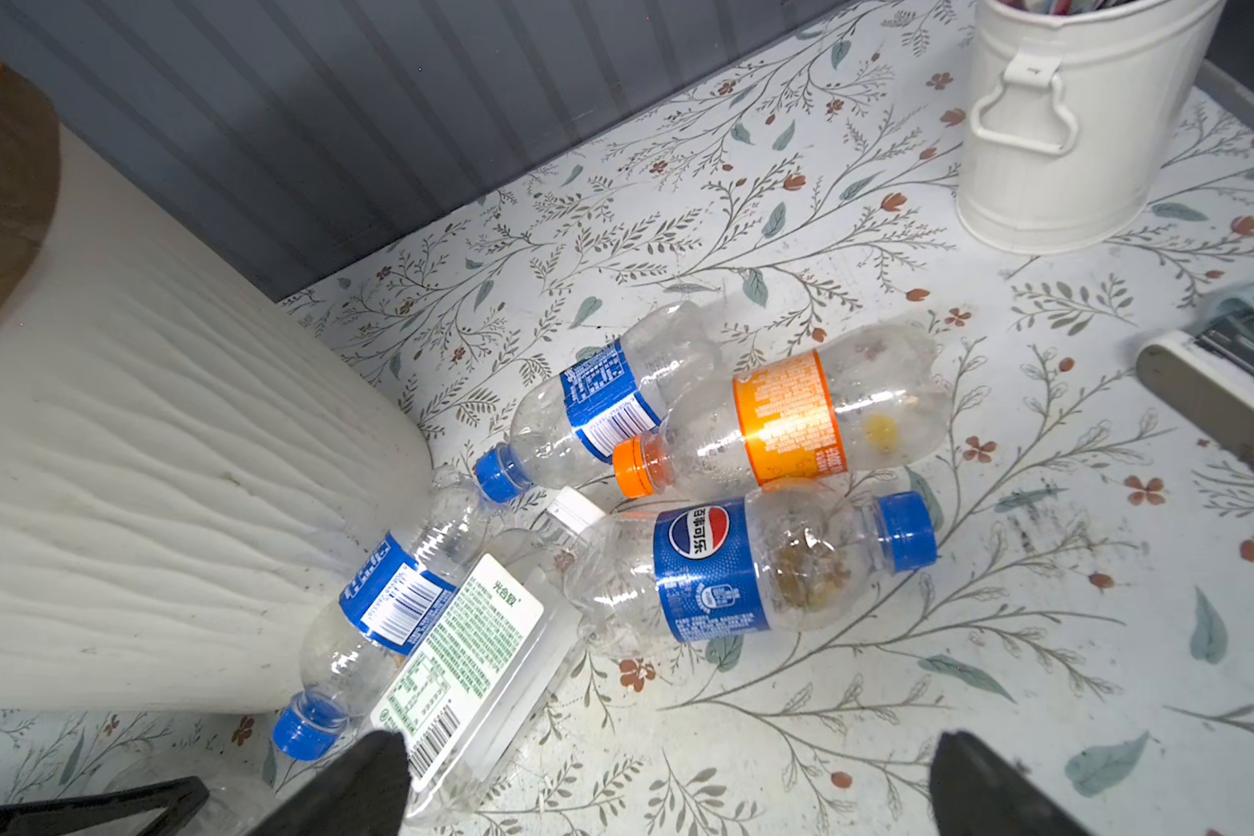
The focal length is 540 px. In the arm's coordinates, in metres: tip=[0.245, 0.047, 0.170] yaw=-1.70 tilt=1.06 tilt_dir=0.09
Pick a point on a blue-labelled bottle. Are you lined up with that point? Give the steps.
Blue-labelled bottle: at (370, 627)
Spot straight below the gripper: (807, 785)
Error right in the image: about -0.204 m
Error up in the image: about 0.068 m
Image right, in the arm's axes = (cos(yaw), sin(yaw)) = (cos(-1.70), sin(-1.70)) = (-0.129, -0.992)
Image up, in the arm's axes = (-sin(yaw), cos(yaw)) = (0.992, -0.129)
Move = error right * image right + error up * image up = -0.204 * (-0.129, -0.992) + 0.068 * (0.992, -0.129) = (0.094, 0.194) m
Target = tip + move = (0.245, 0.047) + (0.094, 0.194) = (0.339, 0.241) m
Distance to move = sqrt(0.094^2 + 0.194^2) = 0.216 m
Lined up (within 0.02 m)? 0.216 >= 0.02, so no
